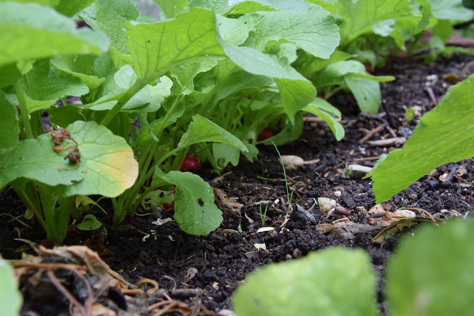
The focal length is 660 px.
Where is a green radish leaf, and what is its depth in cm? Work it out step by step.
Location: (311, 286)
Opposite edges: (232, 298), (376, 278)
Size in pixels = √((376 − 232)² + (298 − 278)²) = 145 px
Real size ≈ 6.4 cm
Distance = focal length × real size ÷ size in pixels = 660 × 6.4 ÷ 145 = 29.1 cm
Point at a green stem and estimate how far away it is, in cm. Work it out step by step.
Location: (23, 110)
Opposite edges: (17, 81), (30, 137)
Size in pixels = √((30 − 17)² + (137 − 81)²) = 57 px
Real size ≈ 3.3 cm
Distance = focal length × real size ÷ size in pixels = 660 × 3.3 ÷ 57 = 38.2 cm
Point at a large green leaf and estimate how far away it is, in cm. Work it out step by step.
Location: (173, 42)
Opposite edges: (131, 53), (216, 30)
Size in pixels = √((216 − 131)² + (53 − 30)²) = 88 px
Real size ≈ 5.0 cm
Distance = focal length × real size ÷ size in pixels = 660 × 5.0 ÷ 88 = 37.5 cm
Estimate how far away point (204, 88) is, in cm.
46.6
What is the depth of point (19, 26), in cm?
28.6
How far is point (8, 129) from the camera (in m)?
0.357
